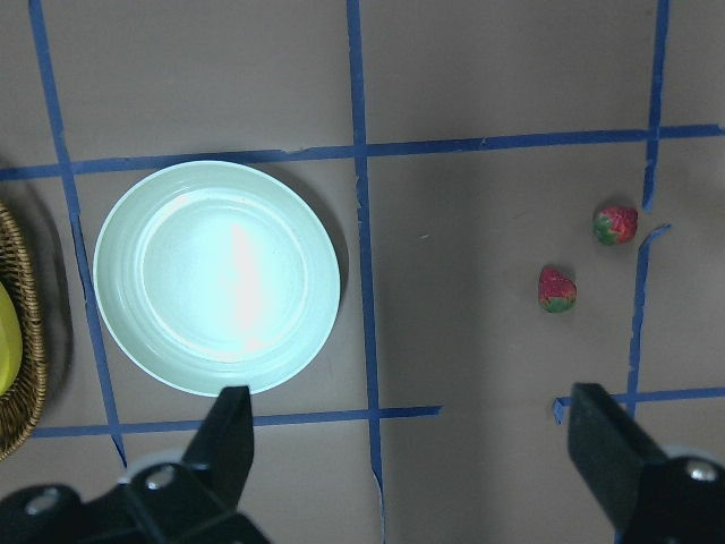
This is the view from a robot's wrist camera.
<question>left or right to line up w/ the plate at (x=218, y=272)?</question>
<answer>Left</answer>
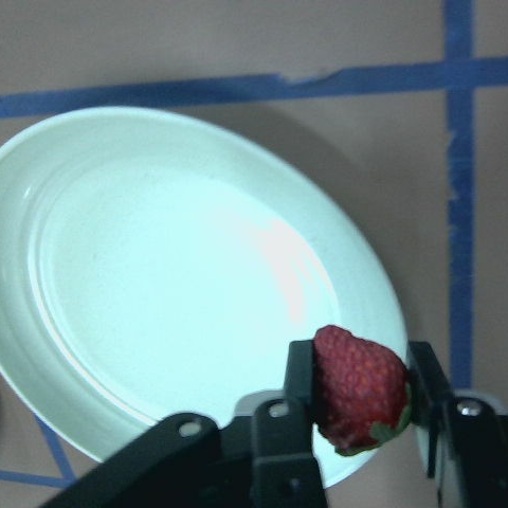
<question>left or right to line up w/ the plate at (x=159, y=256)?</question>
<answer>Left</answer>
